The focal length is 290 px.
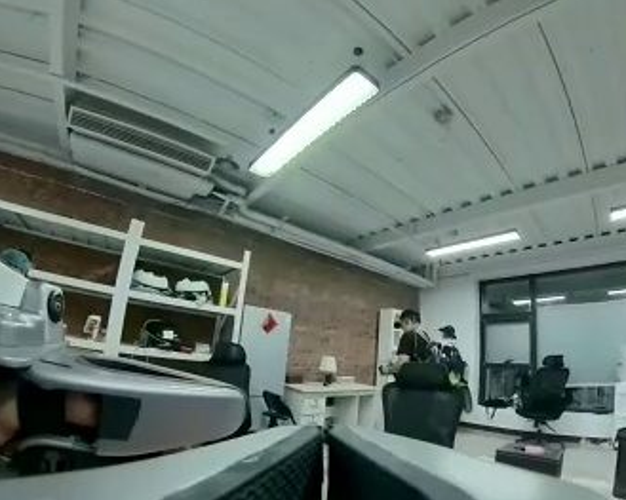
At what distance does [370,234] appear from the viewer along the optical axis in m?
4.331

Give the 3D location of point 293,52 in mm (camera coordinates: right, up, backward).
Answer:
(-133, 1296, -1718)

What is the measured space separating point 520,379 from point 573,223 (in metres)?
2.578

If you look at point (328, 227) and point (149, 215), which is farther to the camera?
point (328, 227)

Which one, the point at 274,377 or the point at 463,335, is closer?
the point at 274,377

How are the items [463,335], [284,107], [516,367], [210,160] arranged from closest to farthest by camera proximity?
1. [284,107]
2. [210,160]
3. [516,367]
4. [463,335]

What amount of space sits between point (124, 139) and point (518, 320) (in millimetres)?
5777

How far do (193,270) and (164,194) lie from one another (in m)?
0.864

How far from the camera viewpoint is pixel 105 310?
2.378 metres

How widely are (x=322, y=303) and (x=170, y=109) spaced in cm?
300.7

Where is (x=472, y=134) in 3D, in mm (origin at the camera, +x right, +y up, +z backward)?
(1313, 999, -2151)

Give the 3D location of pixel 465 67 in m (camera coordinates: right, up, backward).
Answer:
(0.974, 1.229, -1.614)

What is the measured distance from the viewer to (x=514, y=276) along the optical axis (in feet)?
14.120

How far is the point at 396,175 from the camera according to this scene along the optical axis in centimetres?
289.1

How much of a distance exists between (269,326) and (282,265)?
1173 millimetres

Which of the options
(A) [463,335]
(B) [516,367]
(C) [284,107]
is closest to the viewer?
(C) [284,107]

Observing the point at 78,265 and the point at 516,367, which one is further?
the point at 516,367

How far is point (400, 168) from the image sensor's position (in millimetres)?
2752

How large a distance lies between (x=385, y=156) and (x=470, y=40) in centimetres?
145.7

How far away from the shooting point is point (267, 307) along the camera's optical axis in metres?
3.525

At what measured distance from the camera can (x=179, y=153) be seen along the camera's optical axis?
2430mm

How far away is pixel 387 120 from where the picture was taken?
2212 mm

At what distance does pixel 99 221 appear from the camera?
2.571 metres
